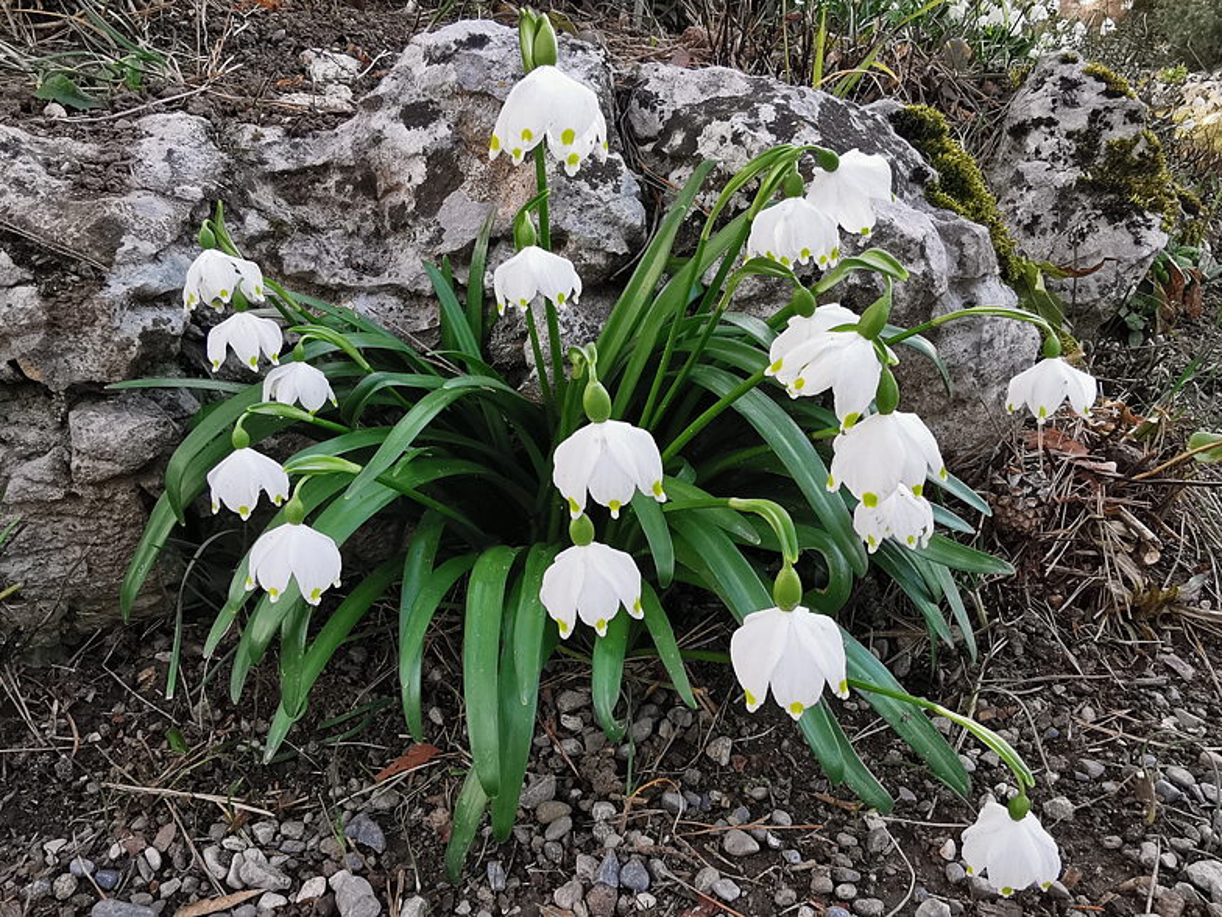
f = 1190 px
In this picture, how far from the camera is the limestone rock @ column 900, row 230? 687 millimeters
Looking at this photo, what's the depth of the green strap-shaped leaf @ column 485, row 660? 521 millimeters
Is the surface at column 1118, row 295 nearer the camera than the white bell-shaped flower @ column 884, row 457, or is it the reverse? The white bell-shaped flower @ column 884, row 457
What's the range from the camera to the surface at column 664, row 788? 591 millimeters
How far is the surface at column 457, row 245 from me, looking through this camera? 709 millimeters
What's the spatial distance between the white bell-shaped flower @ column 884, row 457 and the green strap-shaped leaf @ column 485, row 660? 198 millimeters
